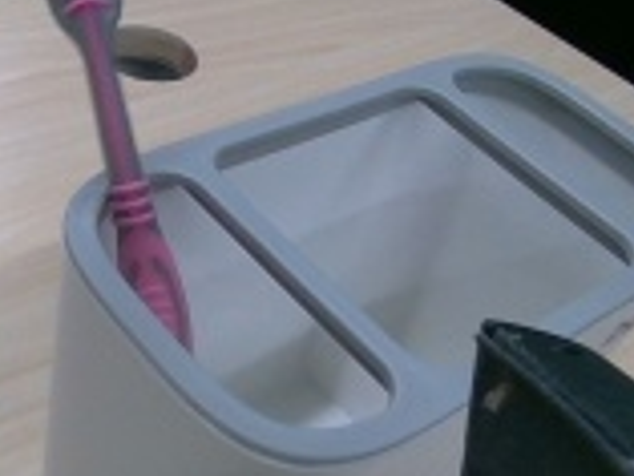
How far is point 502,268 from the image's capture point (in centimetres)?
25.9

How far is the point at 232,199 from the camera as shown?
0.174 metres

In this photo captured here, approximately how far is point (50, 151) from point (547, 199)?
0.208 meters

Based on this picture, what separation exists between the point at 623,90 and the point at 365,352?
1.387ft

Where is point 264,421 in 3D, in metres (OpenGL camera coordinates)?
(-0.008, -0.028, -0.134)

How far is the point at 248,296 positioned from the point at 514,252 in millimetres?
83

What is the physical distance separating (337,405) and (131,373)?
0.147 m

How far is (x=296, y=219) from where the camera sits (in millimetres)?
230

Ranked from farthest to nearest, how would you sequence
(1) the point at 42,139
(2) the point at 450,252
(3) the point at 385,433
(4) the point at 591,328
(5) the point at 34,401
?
(1) the point at 42,139, (2) the point at 450,252, (5) the point at 34,401, (4) the point at 591,328, (3) the point at 385,433

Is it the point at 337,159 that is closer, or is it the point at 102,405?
the point at 102,405

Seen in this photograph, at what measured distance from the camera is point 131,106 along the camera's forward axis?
389mm

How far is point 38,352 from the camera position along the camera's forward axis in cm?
27.1

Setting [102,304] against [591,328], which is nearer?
[102,304]

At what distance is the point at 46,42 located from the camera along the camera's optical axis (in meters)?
0.408

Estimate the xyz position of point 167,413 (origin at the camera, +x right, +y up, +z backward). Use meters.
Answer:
(-0.025, -0.029, -0.141)

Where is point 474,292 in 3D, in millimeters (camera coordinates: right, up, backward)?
(46, -17, -279)

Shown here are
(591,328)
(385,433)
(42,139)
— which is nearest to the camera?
(385,433)

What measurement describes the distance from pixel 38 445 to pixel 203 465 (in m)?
0.123

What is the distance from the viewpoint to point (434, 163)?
24.7cm

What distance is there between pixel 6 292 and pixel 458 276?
0.147 meters

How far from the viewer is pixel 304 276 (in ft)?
0.539

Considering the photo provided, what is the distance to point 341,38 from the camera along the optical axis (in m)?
0.491

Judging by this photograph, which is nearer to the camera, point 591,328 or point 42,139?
point 591,328
